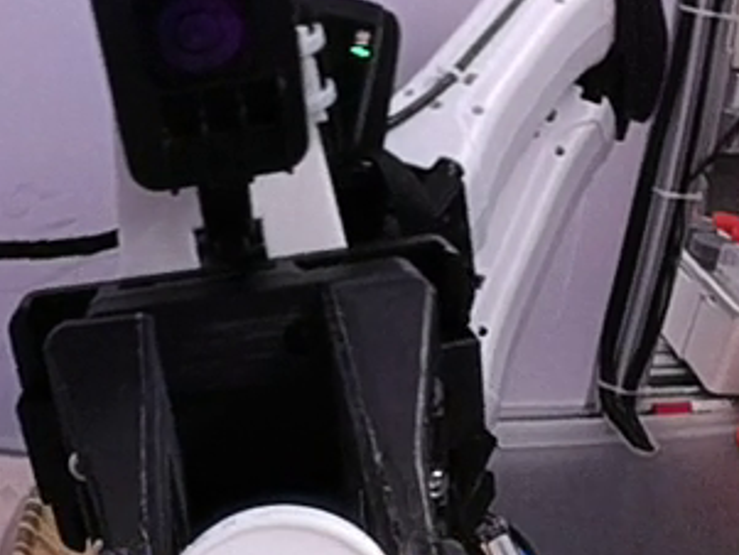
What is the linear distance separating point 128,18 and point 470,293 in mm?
100

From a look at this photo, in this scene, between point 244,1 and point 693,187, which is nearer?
point 244,1

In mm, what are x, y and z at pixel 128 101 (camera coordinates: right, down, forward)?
(-41, -30, 143)

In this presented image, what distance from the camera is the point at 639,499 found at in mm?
639

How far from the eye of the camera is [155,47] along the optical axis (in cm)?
13.9

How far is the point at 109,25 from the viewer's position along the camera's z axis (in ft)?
0.44

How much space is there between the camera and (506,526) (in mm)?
578

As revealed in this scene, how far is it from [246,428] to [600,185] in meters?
0.55

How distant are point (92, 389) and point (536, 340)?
60.4 centimetres

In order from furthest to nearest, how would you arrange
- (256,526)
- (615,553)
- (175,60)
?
(615,553), (175,60), (256,526)

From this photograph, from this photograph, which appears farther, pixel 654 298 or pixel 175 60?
pixel 654 298

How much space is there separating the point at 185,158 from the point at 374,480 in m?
0.07

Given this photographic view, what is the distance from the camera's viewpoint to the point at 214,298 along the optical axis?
0.551ft

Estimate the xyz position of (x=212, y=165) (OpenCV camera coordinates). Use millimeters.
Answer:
(-28, -20, 155)

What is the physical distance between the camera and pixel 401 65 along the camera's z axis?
0.60 metres

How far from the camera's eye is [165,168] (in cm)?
15.2

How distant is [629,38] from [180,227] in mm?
331

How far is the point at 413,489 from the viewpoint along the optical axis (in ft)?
0.42

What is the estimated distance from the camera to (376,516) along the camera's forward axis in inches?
4.96

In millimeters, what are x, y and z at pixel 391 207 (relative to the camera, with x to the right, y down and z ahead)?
(7, -23, 284)

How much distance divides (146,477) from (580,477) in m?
0.58

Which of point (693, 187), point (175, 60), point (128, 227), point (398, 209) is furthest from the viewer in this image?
point (693, 187)

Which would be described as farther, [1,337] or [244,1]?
[1,337]
